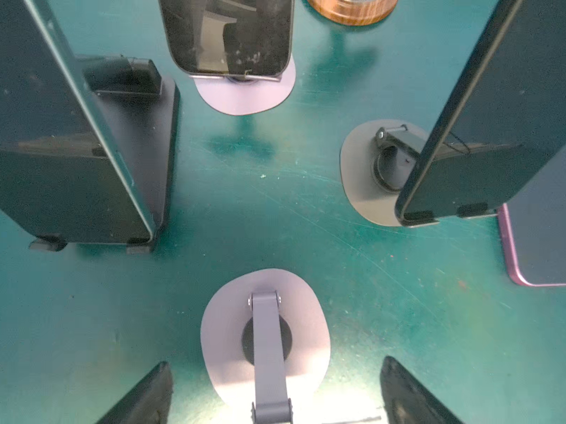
Query: Scanning the photo from left to right, which object comes up first: the dark phone at pixel (490,128) or the teal phone at pixel (30,147)?
Result: the teal phone
Query: If a cloth is pulled across the picture starting from the left edge, which gets covered first: the teal phone at pixel (30,147) or the dark phone at pixel (490,128)?
Result: the teal phone
